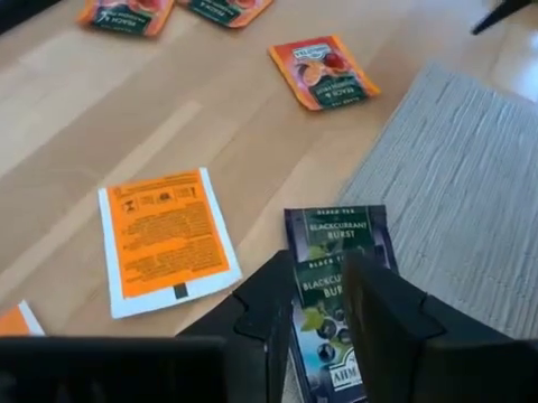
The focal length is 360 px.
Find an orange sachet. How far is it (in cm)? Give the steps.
Pixel: (165, 237)
Endpoints: (106, 254), (225, 226)
Span in pixels = √((225 - 106)² + (254 - 226)²) = 122 px
Real span ≈ 6.5 cm
Distance from the camera = focal length × real span / span in pixels = 360 × 6.5 / 122 = 19.2 cm
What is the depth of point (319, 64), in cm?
29.9
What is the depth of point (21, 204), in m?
0.203
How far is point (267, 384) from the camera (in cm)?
6.2
